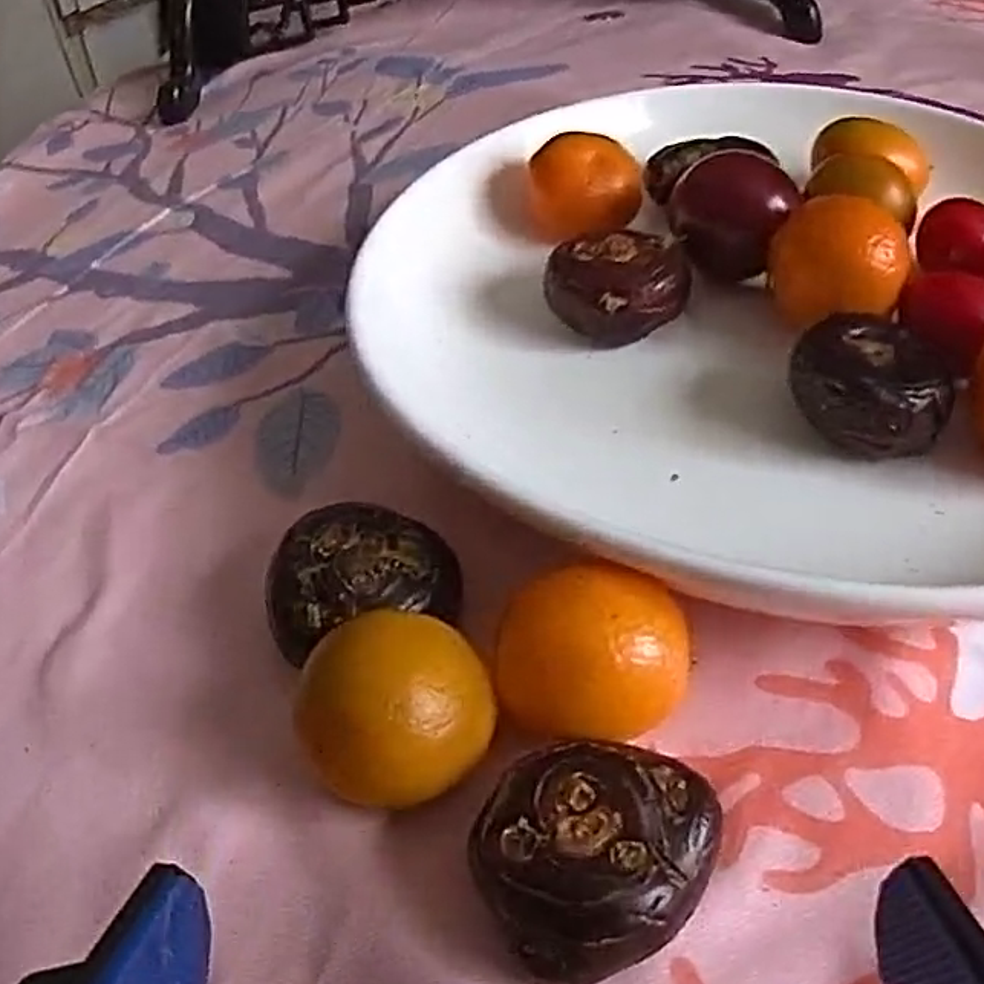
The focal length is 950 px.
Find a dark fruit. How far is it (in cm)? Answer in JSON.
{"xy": [591, 847], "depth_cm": 15.1}
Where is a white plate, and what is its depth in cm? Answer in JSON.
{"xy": [667, 452], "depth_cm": 22.4}
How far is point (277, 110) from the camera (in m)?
0.44
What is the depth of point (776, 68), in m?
0.41
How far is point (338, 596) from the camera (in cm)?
18.7
